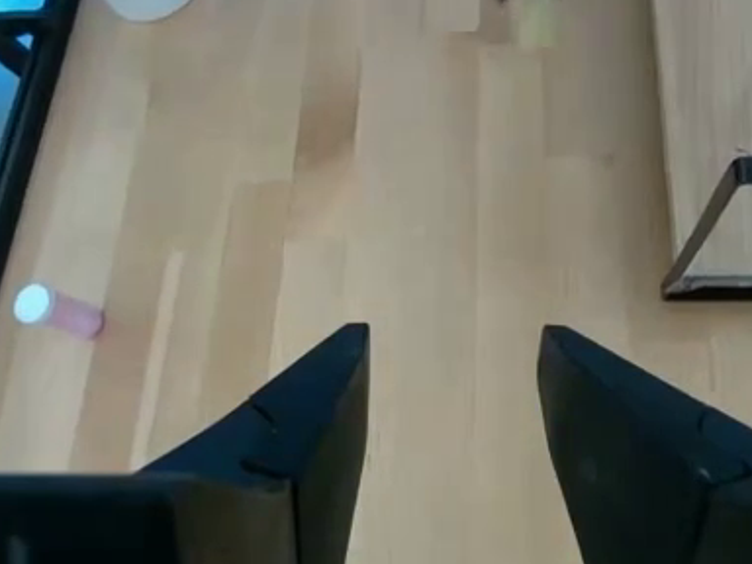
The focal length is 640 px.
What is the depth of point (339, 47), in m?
0.520
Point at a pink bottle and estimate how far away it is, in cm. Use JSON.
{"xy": [61, 310], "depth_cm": 43.3}
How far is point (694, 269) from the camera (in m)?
0.353
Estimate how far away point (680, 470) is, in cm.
6.2
